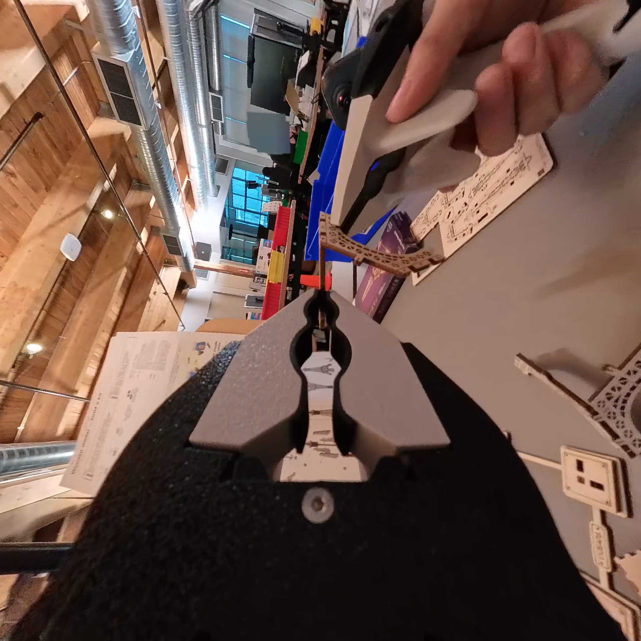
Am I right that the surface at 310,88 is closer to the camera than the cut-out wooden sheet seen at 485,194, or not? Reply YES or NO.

NO

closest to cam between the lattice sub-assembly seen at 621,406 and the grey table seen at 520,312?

The lattice sub-assembly

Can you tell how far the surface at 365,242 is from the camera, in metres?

Approximately 0.513 metres

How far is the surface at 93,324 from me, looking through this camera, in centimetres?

Approximately 388.4 centimetres

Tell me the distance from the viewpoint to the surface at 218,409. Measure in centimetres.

Approximately 7.2 centimetres

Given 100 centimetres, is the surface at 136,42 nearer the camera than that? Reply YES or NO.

NO

